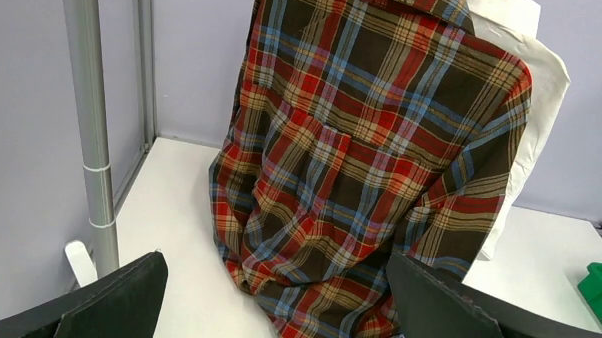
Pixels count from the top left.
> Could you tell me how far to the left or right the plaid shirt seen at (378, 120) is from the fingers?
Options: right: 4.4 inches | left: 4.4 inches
right: 4.4 inches
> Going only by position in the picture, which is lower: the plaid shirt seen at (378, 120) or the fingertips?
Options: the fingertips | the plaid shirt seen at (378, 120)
the fingertips
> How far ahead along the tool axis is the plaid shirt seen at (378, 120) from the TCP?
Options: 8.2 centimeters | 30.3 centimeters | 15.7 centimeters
30.3 centimeters
